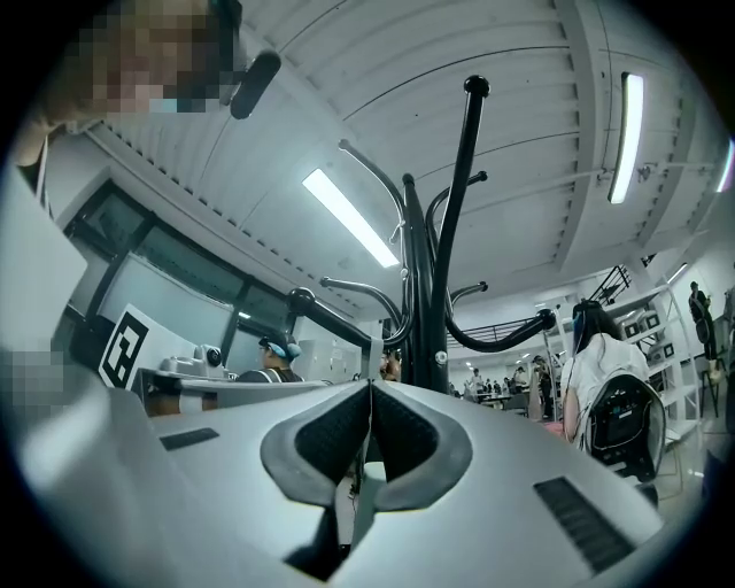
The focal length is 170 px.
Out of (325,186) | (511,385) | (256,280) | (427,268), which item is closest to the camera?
(427,268)

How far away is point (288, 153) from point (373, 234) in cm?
105.2

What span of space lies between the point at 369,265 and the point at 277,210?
1398mm

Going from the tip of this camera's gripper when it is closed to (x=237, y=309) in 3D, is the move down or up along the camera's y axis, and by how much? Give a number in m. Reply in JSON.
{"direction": "down", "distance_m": 0.175}

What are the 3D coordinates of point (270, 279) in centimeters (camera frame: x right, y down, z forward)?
(-158.1, -22.7, 250.4)

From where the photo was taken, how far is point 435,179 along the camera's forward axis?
4.306 feet

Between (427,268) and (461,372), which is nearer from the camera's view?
(427,268)

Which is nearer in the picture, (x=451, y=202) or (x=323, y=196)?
(x=451, y=202)

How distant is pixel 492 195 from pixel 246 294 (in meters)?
3.388

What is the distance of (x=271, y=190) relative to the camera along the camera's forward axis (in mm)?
1474

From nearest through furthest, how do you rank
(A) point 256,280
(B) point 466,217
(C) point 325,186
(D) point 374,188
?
(C) point 325,186
(D) point 374,188
(B) point 466,217
(A) point 256,280

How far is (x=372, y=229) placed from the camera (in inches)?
56.14

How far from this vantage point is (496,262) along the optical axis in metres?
2.103

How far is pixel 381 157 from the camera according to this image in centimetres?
120.7

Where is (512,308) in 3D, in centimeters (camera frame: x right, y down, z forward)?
(488.9, 49.4, 497.7)

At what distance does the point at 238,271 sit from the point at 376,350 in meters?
3.001

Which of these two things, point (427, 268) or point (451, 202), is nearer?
point (451, 202)

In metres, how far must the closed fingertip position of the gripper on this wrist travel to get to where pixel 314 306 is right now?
0.058

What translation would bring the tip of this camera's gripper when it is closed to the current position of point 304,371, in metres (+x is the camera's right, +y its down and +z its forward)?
(-0.912, 1.031, 2.110)

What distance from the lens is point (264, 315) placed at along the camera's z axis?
254.9 cm

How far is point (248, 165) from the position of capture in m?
1.221

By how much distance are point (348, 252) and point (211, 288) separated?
6.596 ft

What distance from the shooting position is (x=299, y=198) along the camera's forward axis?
1567mm

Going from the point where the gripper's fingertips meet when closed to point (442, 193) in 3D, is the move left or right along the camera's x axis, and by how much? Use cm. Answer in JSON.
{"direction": "right", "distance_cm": 14.0}

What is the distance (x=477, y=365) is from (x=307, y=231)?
22.613 ft

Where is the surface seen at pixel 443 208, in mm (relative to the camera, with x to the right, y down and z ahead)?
(727, -852, 1546)

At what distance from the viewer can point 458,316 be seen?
19.807 ft
